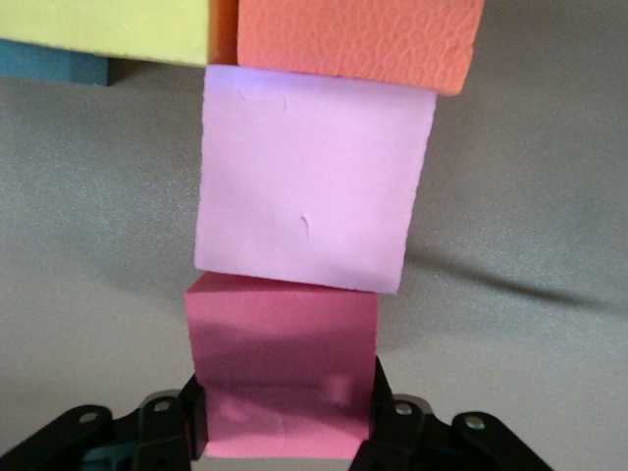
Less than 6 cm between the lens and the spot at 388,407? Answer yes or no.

No.

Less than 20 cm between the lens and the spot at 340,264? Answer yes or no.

Yes.

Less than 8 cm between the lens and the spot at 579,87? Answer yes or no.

No.

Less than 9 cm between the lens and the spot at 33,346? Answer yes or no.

No.

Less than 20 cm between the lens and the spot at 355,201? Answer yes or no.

Yes.

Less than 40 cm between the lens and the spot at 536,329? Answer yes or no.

Yes.

